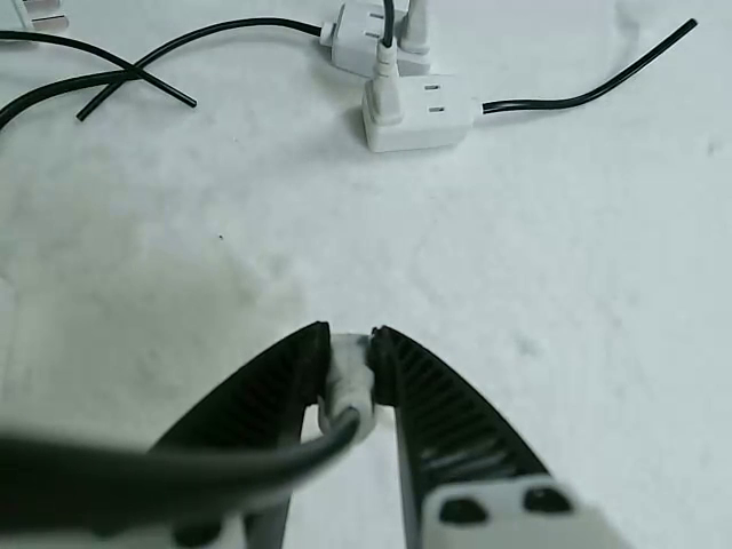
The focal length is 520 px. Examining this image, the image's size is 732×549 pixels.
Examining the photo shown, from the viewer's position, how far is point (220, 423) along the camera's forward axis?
0.096m

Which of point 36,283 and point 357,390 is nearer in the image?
point 357,390

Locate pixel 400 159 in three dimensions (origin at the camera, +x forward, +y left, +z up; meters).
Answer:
(0.250, -0.020, 0.053)

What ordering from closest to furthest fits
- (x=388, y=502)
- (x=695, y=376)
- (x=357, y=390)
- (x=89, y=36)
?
(x=357, y=390)
(x=388, y=502)
(x=695, y=376)
(x=89, y=36)

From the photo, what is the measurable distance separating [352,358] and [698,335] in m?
0.187

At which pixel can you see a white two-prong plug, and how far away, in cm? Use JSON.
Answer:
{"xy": [345, 379], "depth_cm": 12.2}

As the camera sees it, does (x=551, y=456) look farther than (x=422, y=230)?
No

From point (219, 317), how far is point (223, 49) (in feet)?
0.449

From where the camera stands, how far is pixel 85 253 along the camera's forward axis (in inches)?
8.64

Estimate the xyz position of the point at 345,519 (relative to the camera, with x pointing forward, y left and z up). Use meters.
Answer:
(0.196, 0.005, -0.094)

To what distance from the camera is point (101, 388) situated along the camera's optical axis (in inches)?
7.99

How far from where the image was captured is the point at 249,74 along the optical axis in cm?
25.7

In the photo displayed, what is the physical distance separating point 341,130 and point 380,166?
0.026 meters

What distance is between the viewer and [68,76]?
0.246 meters

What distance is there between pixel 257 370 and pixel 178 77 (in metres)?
0.192

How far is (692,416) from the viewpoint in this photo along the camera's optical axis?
0.221 metres

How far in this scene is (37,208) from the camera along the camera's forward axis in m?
0.223

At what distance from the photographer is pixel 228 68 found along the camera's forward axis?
0.843 feet

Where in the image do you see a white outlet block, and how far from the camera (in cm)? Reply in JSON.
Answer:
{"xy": [422, 112], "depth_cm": 23.4}
